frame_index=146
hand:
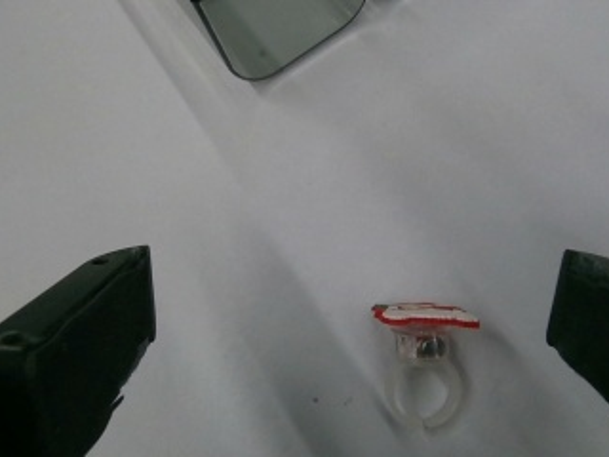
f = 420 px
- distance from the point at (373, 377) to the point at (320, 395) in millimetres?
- 16 mm.
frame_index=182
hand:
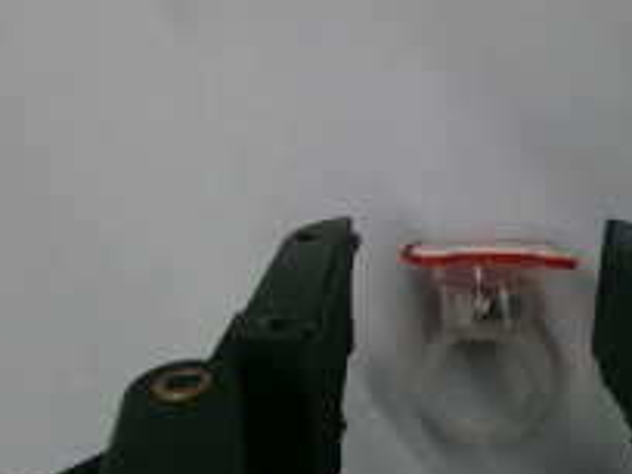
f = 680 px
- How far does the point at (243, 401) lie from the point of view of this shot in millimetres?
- 72 mm.
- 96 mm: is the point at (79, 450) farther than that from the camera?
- Yes.
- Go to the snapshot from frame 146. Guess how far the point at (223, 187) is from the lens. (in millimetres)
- 146 mm.
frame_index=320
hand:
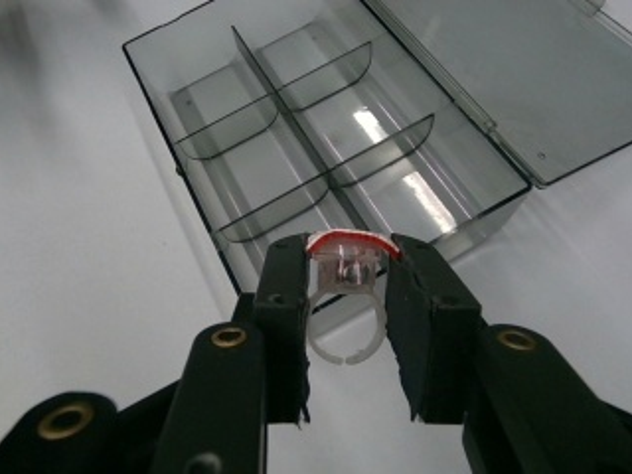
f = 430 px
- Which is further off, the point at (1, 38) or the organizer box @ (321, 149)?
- The point at (1, 38).
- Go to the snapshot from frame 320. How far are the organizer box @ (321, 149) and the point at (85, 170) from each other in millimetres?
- 145 mm.
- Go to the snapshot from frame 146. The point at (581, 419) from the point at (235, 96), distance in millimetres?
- 150 mm.
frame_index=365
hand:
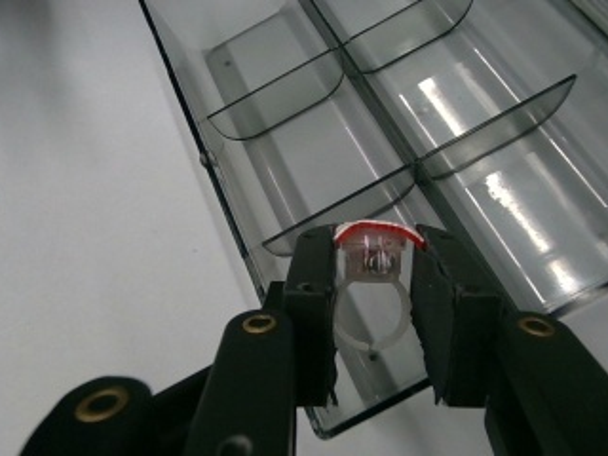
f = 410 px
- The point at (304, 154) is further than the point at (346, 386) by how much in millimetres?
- 33 mm.
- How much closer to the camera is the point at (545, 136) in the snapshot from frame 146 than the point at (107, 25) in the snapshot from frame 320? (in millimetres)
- 176 mm.
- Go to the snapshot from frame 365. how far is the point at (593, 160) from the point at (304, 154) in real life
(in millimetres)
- 110 mm.
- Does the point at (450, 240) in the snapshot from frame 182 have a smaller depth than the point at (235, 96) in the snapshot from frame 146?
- Yes.
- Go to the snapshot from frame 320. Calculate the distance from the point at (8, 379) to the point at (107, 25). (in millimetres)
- 248 mm.
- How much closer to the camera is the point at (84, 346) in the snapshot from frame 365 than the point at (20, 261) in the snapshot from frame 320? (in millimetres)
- 62 mm.
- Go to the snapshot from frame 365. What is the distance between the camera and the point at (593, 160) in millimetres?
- 142 mm.
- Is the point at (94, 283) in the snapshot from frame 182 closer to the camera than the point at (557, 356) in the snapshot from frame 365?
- No.
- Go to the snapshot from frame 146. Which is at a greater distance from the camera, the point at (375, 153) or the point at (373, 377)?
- The point at (375, 153).
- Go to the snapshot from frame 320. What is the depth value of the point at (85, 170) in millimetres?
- 258 mm.
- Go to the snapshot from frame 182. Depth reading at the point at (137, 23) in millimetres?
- 144 mm.
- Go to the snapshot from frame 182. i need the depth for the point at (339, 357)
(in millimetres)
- 85 mm.
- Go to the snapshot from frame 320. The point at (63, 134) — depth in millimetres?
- 272 mm.
